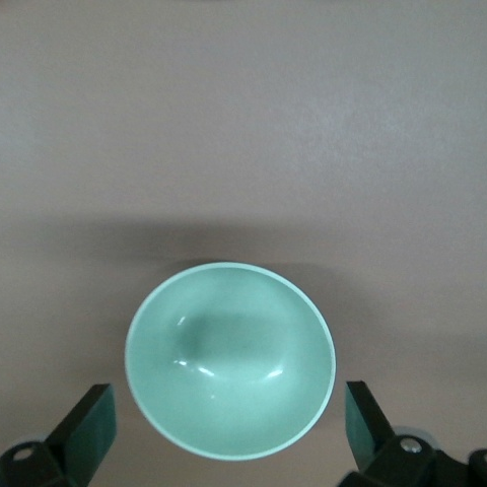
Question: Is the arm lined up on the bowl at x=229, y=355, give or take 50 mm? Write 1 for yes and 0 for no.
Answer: 1

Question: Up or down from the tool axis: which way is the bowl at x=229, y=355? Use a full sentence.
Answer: In the end effector's frame, the vertical direction toward the bowl at x=229, y=355 is down.

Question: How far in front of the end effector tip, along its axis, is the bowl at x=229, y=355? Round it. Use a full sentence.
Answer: Ignoring sideways offset, the bowl at x=229, y=355 is ahead of the fingertips along the gripper's axis by 13 cm.

